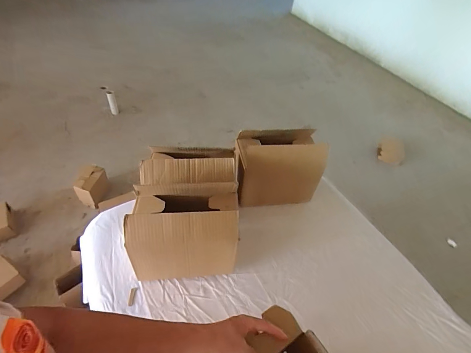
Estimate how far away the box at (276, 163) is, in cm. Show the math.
Endpoints: (237, 166), (326, 166)
Physical span: about 25.9 cm
Span in pixels = 326 - 237 = 89 px
Focal length: about 270 px
Depth = focal length * physical span / span in pixels = 270 * 25.9 / 89 = 78.6 cm
